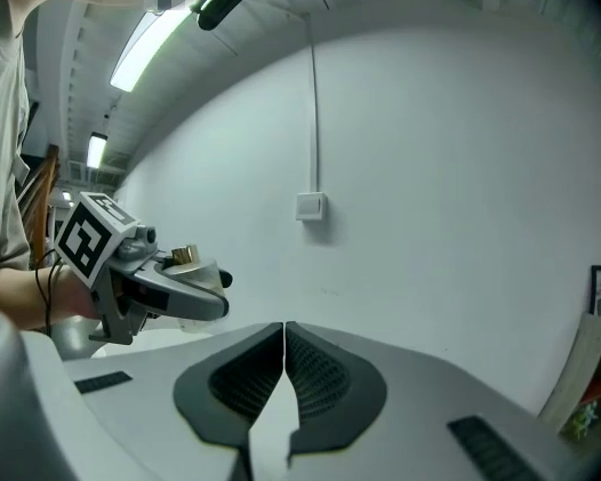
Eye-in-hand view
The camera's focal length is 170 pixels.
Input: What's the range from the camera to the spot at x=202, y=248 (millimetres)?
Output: about 803 millimetres
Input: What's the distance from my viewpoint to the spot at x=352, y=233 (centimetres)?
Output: about 51 centimetres
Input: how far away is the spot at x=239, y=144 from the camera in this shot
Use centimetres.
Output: about 71 centimetres
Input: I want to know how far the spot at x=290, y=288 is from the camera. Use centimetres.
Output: about 58 centimetres
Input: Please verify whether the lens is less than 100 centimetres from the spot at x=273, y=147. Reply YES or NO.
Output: YES
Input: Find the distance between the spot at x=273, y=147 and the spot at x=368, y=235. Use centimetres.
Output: about 49 centimetres
